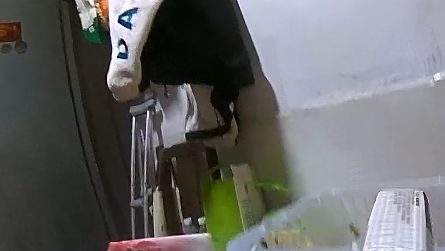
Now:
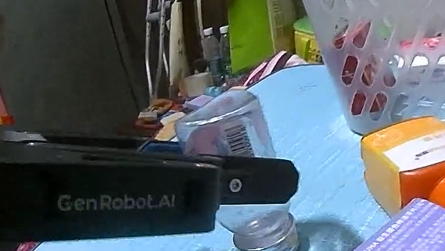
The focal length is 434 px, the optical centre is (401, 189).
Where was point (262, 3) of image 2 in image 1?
[233, 201]
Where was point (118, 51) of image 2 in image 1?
[105, 226]
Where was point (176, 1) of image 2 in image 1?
[157, 190]
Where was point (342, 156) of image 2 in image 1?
out of view
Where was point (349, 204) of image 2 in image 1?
out of view
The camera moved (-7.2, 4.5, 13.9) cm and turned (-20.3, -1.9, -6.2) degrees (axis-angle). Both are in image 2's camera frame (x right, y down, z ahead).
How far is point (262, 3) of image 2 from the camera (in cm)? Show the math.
Same point in image 1: (233, 201)
Lens distortion: too large to triangulate
Depth ≈ 105.1 cm
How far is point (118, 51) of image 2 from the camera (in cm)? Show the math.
Same point in image 1: (105, 226)
Lens distortion: too large to triangulate
Depth ≈ 200.7 cm
